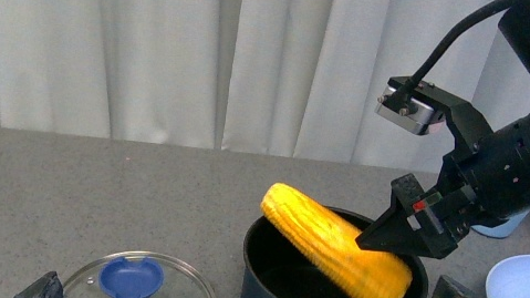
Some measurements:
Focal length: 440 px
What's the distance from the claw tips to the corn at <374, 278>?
approx 31 centimeters
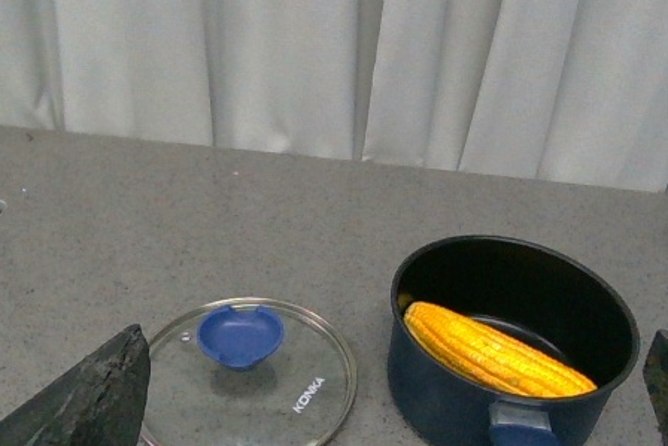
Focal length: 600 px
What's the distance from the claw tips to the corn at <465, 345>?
approx 31 centimeters
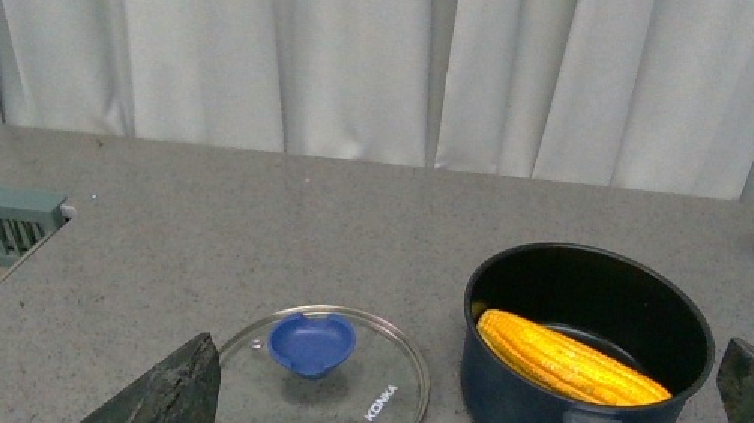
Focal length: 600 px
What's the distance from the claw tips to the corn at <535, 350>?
approx 31 centimeters
